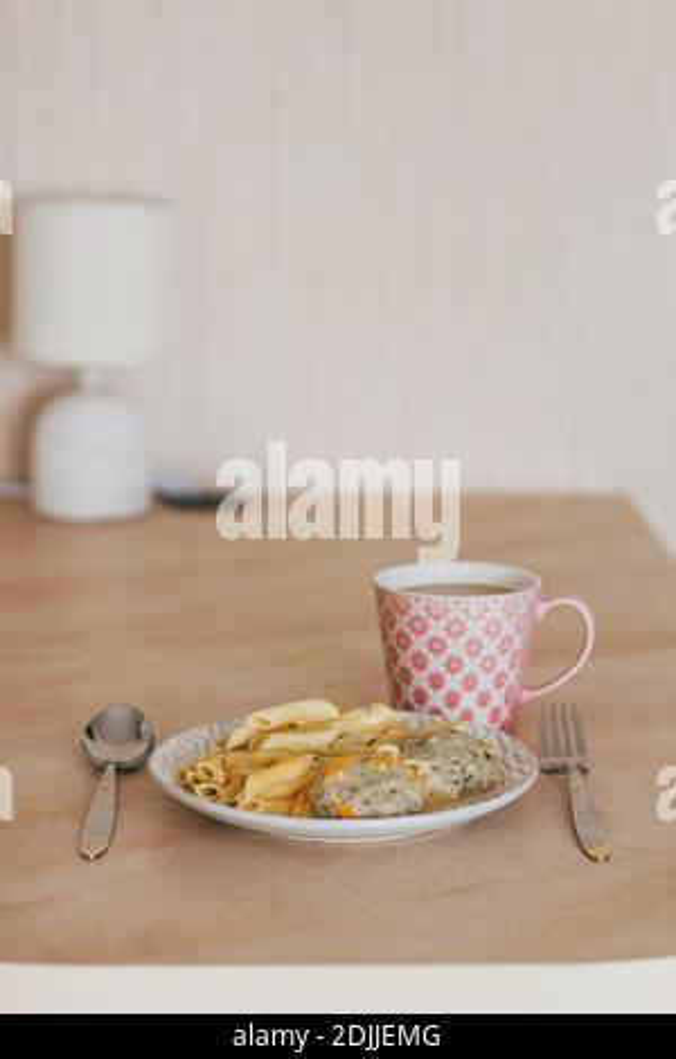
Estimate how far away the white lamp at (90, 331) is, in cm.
179.1
